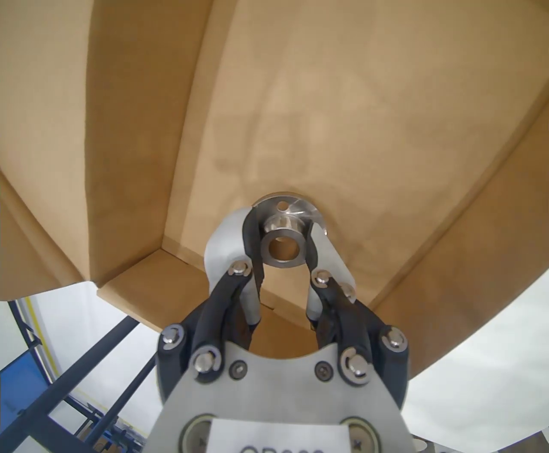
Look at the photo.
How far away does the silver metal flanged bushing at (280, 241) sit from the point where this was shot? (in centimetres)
13.6 cm
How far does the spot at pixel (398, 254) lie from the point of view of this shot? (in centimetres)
14.5 cm
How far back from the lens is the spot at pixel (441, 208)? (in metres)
0.127 m
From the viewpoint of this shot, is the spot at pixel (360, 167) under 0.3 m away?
Yep
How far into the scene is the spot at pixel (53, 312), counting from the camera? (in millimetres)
1400 mm
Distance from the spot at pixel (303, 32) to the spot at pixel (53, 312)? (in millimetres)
2190 mm
